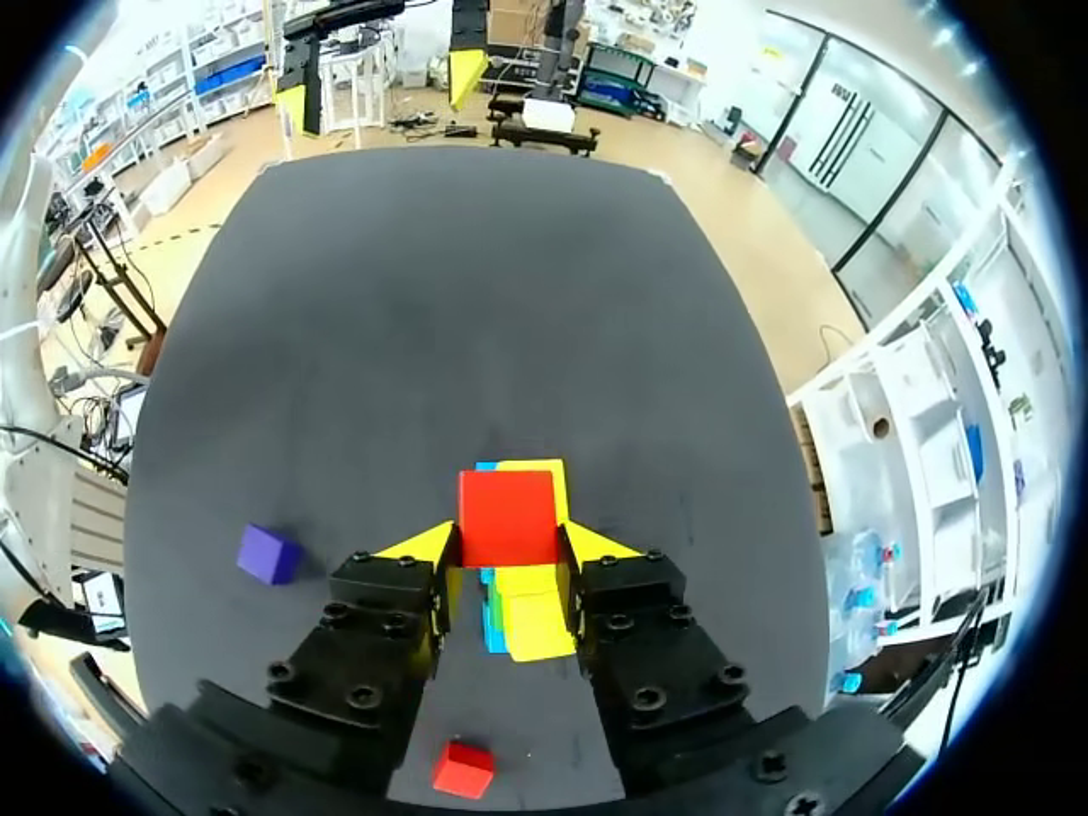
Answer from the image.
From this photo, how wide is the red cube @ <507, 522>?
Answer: About 3 cm.
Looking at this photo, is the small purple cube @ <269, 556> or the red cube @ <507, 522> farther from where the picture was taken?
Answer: The small purple cube.
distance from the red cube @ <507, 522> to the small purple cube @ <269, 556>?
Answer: About 17 cm.
